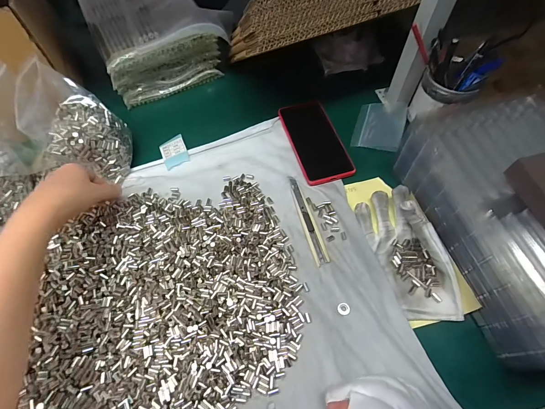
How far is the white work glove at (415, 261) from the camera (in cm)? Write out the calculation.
Edge pixels: (379, 190), (445, 320)
Physical size across the view ≈ 18.3 cm
Apparent size = √((445 − 379)² + (320 − 190)²) = 146 px
Focal length ≈ 300 px
Distance = focal length × physical size ÷ apparent size = 300 × 18.3 ÷ 146 = 37.6 cm
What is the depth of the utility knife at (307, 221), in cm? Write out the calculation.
Edge pixels: (291, 177), (324, 264)
Physical size across the view ≈ 13.0 cm
Apparent size = √((324 − 291)² + (264 − 177)²) = 93 px
Distance = focal length × physical size ÷ apparent size = 300 × 13.0 ÷ 93 = 41.9 cm
